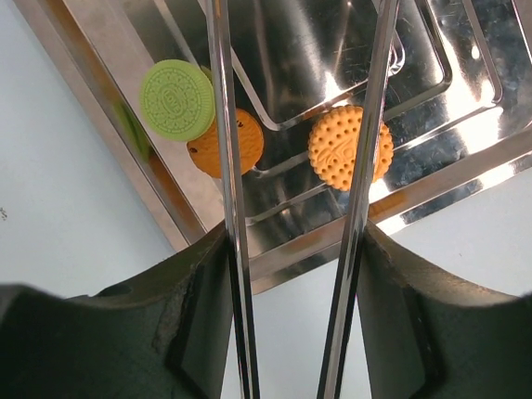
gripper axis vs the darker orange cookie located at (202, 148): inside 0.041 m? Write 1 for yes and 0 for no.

0

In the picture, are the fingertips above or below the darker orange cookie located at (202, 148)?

In the picture, the fingertips are below the darker orange cookie located at (202, 148).

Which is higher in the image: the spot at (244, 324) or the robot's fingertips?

In the image, the robot's fingertips appear higher than the spot at (244, 324).

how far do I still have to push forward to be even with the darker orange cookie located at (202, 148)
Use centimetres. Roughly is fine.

7 cm along the approach axis.

